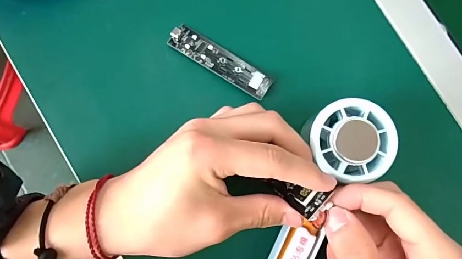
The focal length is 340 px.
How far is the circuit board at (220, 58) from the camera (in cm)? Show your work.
Edge pixels: (171, 31), (268, 90)
Actual size ≈ 9.5 cm
Size in the image = √((268 - 171)² + (90 - 31)²) = 114 px
Depth = focal length × actual size / size in the image = 340 × 9.5 / 114 = 28.3 cm
